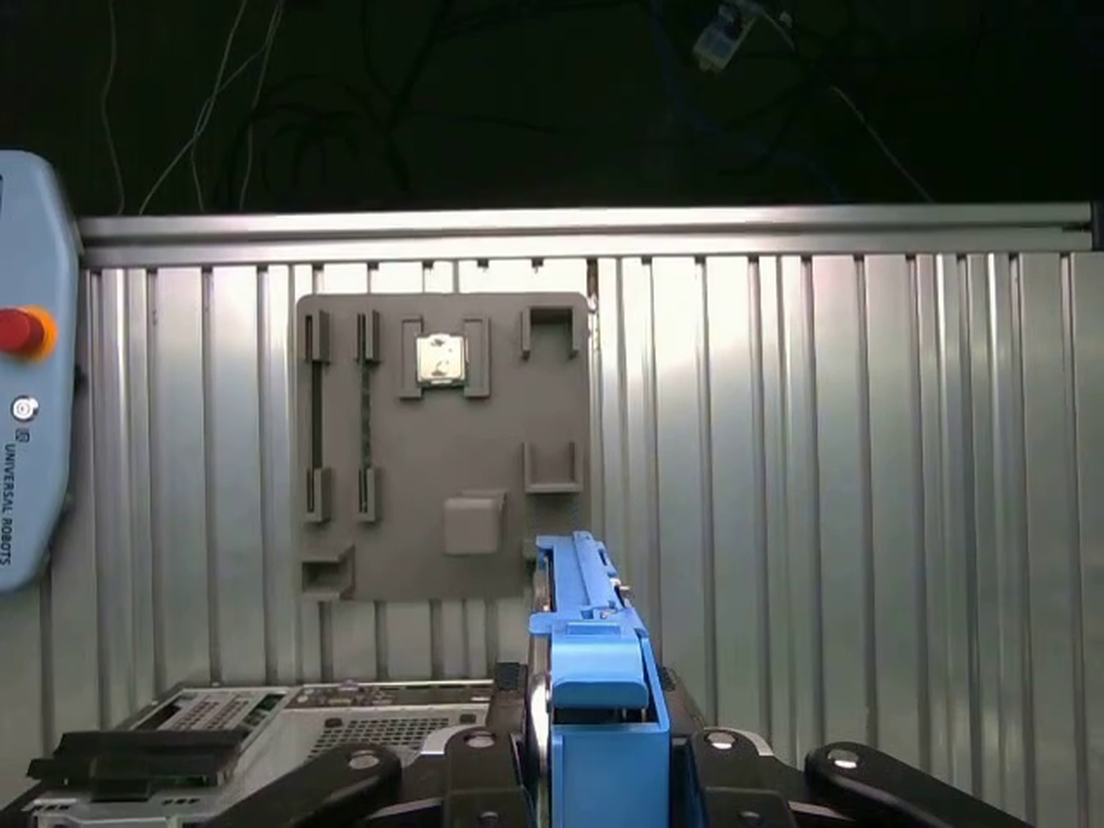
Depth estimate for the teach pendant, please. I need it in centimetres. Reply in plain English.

That's 44.8cm.

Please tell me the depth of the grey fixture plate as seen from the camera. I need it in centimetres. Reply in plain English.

It's about 48.2cm away.

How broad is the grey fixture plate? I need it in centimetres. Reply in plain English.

20.0cm or so.

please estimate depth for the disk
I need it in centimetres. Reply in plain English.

Depth: 12.1cm.

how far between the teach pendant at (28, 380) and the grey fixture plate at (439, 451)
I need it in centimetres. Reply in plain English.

roughly 27.4cm

